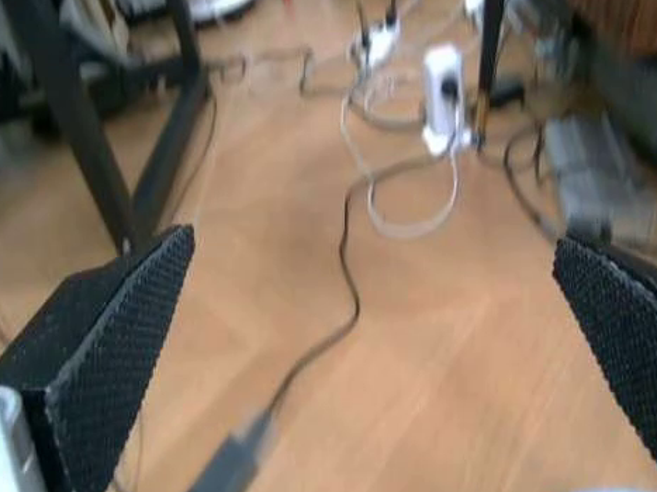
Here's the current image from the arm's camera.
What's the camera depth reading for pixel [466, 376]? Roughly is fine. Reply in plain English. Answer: About 67 cm from the camera.
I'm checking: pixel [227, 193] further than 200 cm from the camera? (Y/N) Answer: N
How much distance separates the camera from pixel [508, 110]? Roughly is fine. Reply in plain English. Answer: That's 111 cm.
